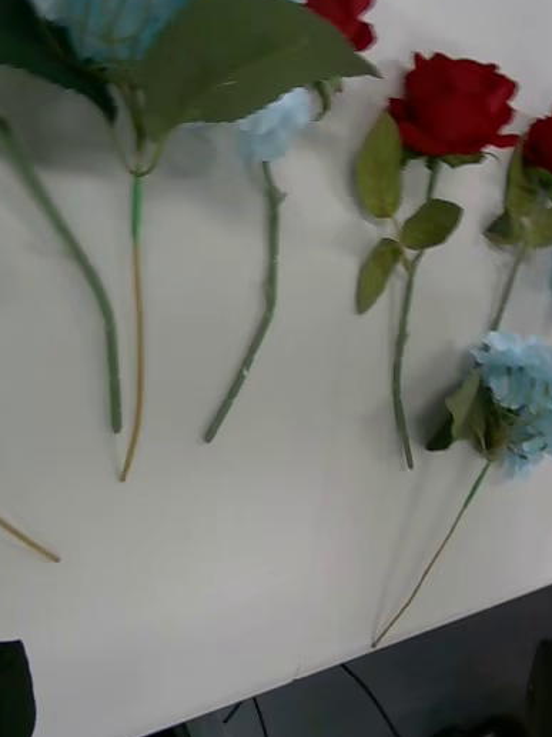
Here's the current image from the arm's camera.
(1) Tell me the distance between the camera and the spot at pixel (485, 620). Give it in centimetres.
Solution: 206.2cm
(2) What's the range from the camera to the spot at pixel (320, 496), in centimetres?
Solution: 42.9cm
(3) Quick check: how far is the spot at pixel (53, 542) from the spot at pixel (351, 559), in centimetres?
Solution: 24.6cm
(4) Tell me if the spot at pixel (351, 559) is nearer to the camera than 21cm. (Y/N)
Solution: N
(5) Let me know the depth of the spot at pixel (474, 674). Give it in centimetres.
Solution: 207.5cm
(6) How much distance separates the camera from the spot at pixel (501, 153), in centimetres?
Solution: 49.2cm
